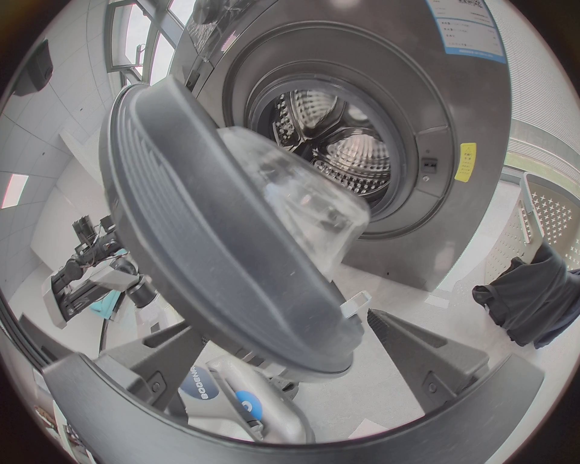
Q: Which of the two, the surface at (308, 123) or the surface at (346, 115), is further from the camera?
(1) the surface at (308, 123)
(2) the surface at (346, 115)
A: (1)
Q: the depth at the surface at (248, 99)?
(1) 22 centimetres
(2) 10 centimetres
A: (1)
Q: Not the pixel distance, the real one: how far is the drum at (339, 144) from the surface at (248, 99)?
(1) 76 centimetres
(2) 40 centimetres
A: (2)
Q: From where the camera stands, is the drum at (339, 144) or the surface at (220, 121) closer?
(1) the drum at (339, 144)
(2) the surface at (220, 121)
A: (2)
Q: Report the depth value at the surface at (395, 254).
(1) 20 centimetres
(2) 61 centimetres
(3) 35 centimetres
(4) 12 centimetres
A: (3)
